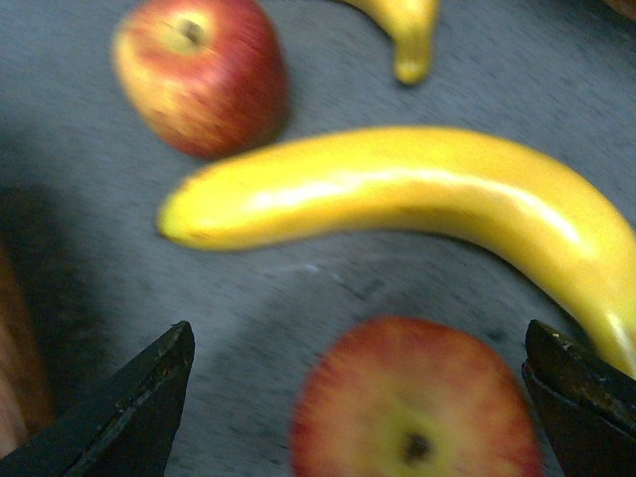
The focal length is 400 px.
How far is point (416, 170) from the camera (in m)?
0.146
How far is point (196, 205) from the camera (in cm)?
15.9
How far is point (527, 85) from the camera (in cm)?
19.5
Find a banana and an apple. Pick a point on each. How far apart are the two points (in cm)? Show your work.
Banana: pixel (482, 189), depth ~ 14.2 cm
Apple: pixel (409, 397), depth ~ 9.6 cm
Offset across the image ~ 6.8 cm
Depth offset = 14.2 - 9.6 = 4.6 cm
Total distance = sqrt(offset across the image**2 + depth offset**2) = sqrt(6.8**2 + 4.6**2) = 8.2 cm
